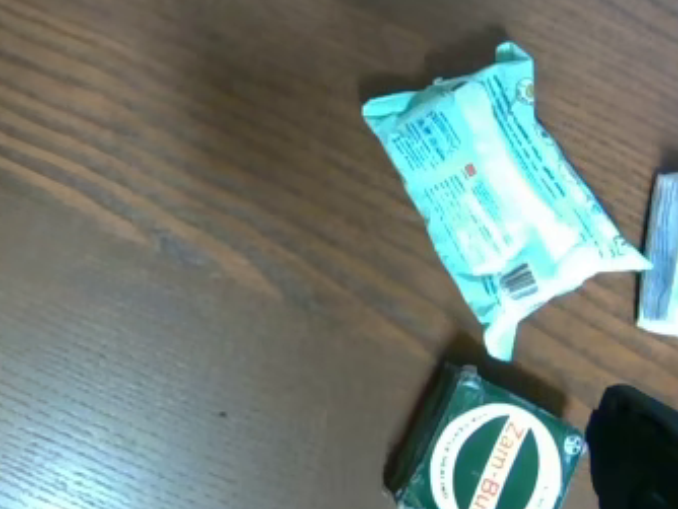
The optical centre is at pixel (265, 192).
Relative to the point where the closed fingertips meet, find the position of the printed barcode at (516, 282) along the camera axes x right, y down, z forward. Give the answer in cm. Answer: (10.4, 0.4, 17.8)
Could you work out the 3D offset from the gripper's fingertips to the pale green wipes packet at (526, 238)? Three numbers please, in cm, along the camera axes: x right, y down, z forward. Answer: (10.8, -1.5, 17.6)
